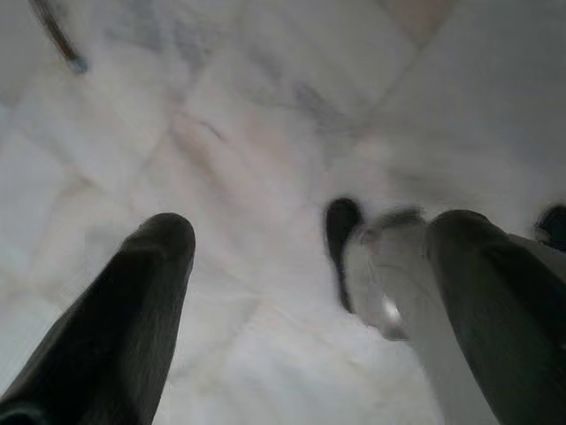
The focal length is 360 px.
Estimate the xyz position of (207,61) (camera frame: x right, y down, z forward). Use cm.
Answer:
(-13.7, -25.5, 61.6)

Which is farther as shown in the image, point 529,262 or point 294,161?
point 294,161

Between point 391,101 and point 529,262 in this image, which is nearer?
point 529,262

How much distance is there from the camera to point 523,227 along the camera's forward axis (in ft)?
1.98

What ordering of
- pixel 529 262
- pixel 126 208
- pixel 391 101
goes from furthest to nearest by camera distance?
pixel 126 208
pixel 391 101
pixel 529 262

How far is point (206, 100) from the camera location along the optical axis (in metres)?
0.62

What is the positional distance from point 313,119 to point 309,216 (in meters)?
0.16

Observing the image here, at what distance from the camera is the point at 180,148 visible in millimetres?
632

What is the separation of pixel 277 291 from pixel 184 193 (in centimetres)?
23.9

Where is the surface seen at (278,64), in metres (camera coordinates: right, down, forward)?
(-0.015, -0.245, 0.604)

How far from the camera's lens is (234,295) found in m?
0.64

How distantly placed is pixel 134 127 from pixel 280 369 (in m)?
0.51

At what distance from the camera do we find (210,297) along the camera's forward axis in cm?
64.7

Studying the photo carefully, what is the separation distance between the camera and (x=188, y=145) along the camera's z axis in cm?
63.0

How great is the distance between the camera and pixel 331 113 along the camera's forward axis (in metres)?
0.60

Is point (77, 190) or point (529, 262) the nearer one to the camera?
point (529, 262)

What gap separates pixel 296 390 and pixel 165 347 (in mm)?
642

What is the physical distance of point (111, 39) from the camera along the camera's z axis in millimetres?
631

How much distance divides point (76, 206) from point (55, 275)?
14.2 centimetres

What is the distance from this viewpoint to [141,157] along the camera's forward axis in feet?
2.10

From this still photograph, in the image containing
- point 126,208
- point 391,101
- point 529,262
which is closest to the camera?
point 529,262

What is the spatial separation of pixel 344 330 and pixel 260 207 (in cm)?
26.0

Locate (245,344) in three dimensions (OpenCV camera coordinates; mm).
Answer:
(-75, 243, 647)
